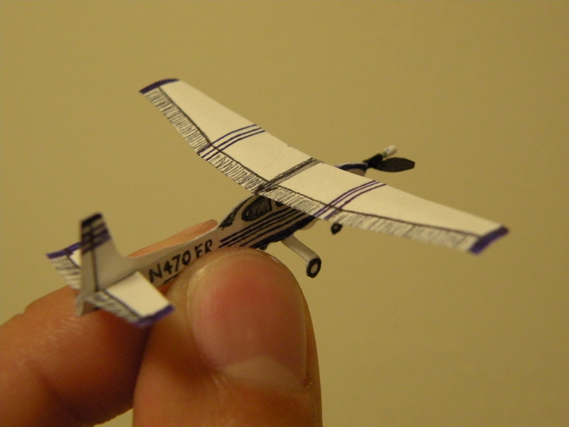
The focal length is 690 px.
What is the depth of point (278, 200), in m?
0.092
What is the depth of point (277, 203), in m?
0.092
